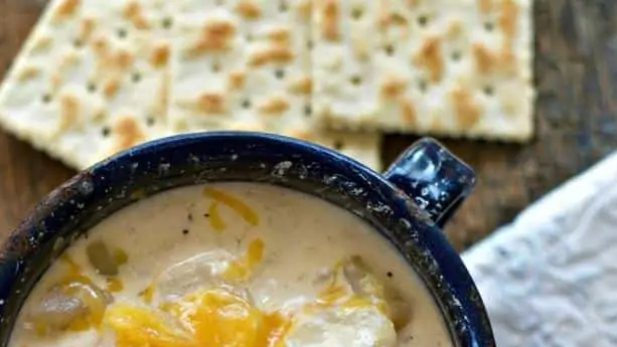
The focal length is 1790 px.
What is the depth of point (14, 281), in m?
0.36
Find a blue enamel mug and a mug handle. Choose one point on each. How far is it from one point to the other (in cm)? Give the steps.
Blue enamel mug: pixel (236, 160), depth ≈ 36.3 cm
Mug handle: pixel (432, 179), depth ≈ 36.1 cm
Gap in the image plane ≈ 4.0 cm
Depth gap = 36.3 - 36.1 = 0.2 cm
Distance = √(gap in the image plane² + depth gap²) = √(4.0² + 0.2²) = 4.0 cm
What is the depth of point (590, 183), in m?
0.42
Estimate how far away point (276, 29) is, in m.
0.44
